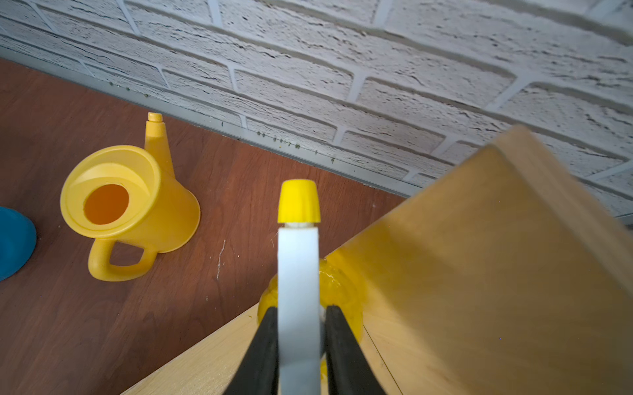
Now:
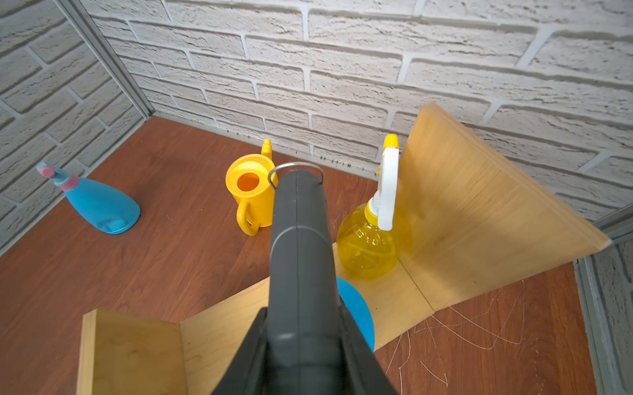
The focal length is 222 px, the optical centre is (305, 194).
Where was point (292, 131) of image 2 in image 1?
[210, 93]
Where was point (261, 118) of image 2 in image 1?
[155, 68]
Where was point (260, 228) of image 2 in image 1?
[160, 255]
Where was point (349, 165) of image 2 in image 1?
[298, 146]
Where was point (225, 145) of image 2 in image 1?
[103, 110]
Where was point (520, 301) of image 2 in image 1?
hidden
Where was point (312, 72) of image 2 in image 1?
out of view
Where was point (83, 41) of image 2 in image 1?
out of view
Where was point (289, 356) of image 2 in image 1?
moved
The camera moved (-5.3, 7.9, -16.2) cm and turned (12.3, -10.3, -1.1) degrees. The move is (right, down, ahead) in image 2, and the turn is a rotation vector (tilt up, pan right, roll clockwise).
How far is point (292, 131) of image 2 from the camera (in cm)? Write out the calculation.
In image 1: (210, 93)
Lens distortion: small, but non-square pixels can throw off triangulation
Estimated depth ≈ 58.9 cm
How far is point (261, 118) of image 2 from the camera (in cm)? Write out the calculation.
In image 1: (155, 68)
Lens distortion: small, but non-square pixels can throw off triangulation
Estimated depth ≈ 59.9 cm
